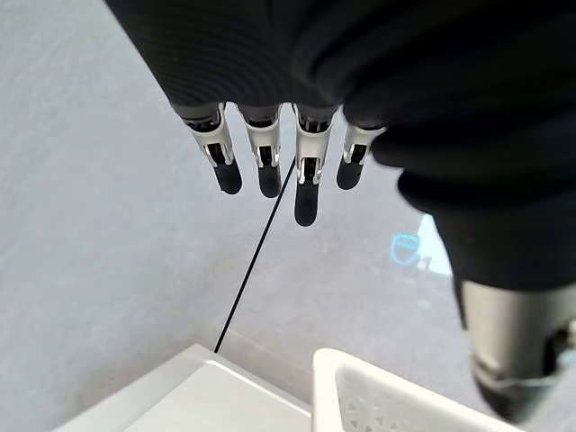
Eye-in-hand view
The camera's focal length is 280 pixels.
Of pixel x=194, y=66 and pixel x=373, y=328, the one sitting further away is pixel x=373, y=328.
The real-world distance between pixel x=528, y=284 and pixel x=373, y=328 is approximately 35.8 centimetres.
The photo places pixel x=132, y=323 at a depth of 43.8 centimetres.
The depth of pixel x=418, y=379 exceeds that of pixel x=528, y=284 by 31.7 centimetres.
